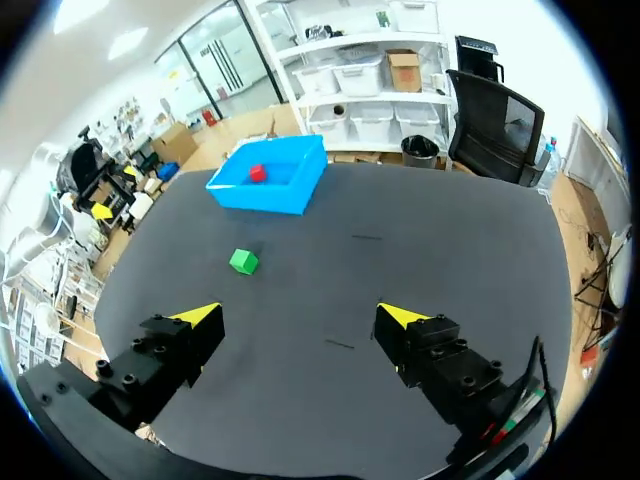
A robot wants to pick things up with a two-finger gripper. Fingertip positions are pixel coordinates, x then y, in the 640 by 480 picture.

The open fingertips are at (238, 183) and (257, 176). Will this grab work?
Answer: No

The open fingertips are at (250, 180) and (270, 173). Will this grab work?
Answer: Yes

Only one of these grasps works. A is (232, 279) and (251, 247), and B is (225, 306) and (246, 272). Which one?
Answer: A

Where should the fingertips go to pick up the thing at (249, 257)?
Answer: [[236, 284], [256, 246]]

